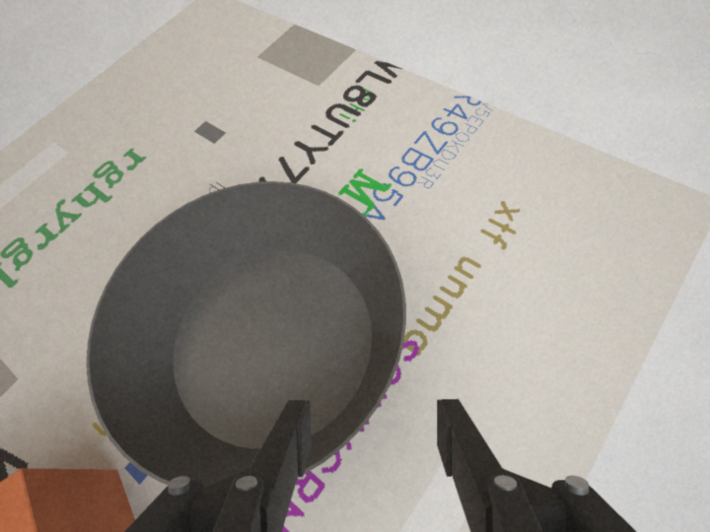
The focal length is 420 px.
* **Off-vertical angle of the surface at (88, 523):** 0°
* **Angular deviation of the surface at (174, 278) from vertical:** 23°
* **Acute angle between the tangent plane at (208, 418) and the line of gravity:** 90°
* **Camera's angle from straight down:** 27°
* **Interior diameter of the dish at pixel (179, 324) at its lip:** 14.2 cm
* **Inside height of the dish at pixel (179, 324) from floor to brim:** 4.3 cm
